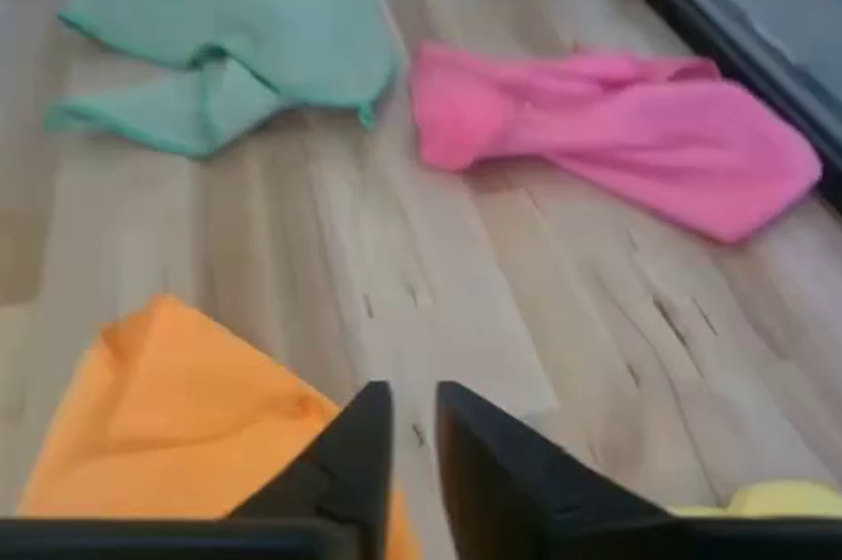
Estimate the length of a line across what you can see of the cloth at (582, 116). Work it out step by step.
Actual size ≈ 26.8 cm
Edges: (412, 73), (818, 177)
Apparent size = √((818 - 412)² + (177 - 73)²) = 419 px
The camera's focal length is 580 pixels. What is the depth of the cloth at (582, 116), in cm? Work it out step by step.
Distance from the camera = focal length × actual size / apparent size = 580 × 26.8 / 419 = 37.1 cm
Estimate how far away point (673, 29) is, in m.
0.48
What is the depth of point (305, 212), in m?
0.36
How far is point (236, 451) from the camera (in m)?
0.26
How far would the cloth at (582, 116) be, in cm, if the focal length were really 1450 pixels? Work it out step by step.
Distance from the camera = focal length × actual size / apparent size = 1450 × 26.8 / 419 = 92.7 cm
